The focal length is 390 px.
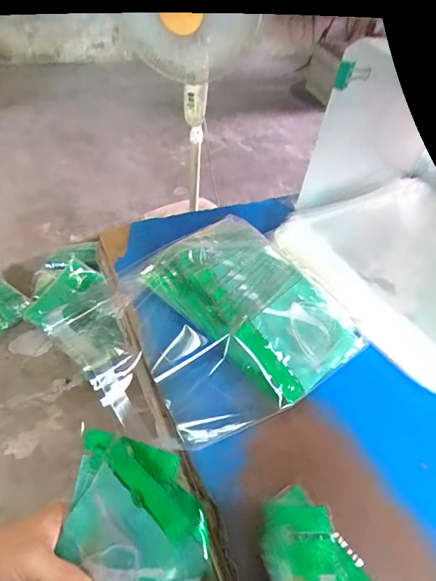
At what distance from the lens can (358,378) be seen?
17.67 inches

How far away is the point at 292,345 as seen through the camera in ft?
1.44

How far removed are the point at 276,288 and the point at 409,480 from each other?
0.781 ft

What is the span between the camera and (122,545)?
33.3cm

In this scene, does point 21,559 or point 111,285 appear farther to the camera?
point 111,285

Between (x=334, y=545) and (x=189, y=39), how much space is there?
1.10 metres

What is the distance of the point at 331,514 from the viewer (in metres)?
0.36

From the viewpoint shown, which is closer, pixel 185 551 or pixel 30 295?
pixel 185 551

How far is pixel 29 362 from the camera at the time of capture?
4.077 ft

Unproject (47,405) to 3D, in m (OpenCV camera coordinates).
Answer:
(-0.508, 0.343, 1.169)

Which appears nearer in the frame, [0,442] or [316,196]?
[316,196]

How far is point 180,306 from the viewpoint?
494 mm

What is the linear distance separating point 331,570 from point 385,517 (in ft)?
0.24

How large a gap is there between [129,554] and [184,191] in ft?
4.83

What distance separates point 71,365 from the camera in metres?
1.23

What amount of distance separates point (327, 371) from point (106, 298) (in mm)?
283

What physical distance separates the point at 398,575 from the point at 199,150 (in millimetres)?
1221

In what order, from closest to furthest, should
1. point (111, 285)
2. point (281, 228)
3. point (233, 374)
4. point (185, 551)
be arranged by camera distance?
point (185, 551), point (233, 374), point (111, 285), point (281, 228)

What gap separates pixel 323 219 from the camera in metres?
0.61

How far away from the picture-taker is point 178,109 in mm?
1742

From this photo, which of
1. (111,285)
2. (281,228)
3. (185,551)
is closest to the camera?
(185,551)

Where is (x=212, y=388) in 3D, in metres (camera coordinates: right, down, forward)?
(-0.005, 0.099, 0.400)

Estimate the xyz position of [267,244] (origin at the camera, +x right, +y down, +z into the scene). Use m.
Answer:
(0.065, -0.060, 0.513)
